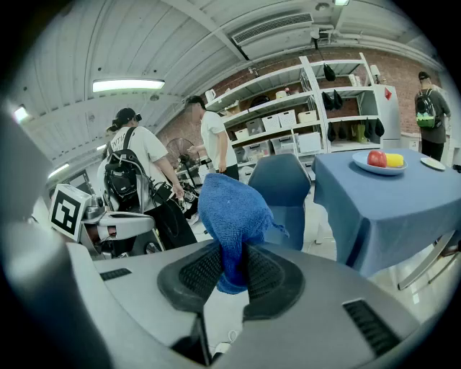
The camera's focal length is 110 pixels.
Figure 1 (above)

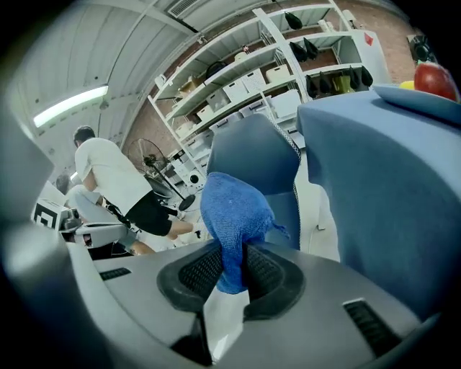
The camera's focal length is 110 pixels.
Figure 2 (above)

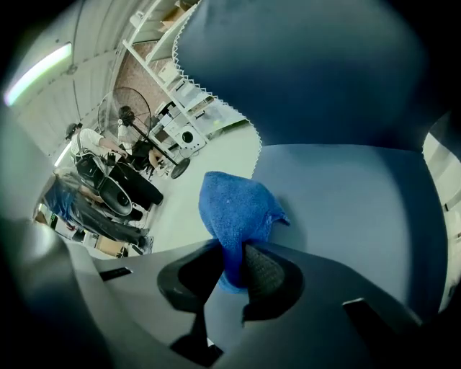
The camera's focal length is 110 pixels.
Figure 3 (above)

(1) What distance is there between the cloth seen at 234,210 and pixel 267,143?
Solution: around 0.18 m
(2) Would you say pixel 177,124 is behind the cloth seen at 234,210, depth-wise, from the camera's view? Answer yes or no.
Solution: yes
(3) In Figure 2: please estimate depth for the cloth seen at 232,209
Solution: around 0.10 m
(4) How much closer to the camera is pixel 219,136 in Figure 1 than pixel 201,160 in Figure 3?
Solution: 0.36 m
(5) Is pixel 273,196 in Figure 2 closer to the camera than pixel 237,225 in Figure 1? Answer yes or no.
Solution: no
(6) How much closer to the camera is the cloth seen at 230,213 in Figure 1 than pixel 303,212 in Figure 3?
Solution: 0.03 m
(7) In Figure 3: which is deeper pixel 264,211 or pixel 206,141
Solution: pixel 206,141
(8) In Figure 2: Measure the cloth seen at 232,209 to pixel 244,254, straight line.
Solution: around 0.05 m
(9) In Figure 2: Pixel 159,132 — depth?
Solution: around 2.34 m
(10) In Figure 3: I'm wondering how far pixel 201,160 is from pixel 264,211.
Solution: around 1.47 m
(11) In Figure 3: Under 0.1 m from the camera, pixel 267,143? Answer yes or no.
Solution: no
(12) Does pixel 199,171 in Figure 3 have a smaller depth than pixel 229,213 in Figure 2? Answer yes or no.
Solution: no
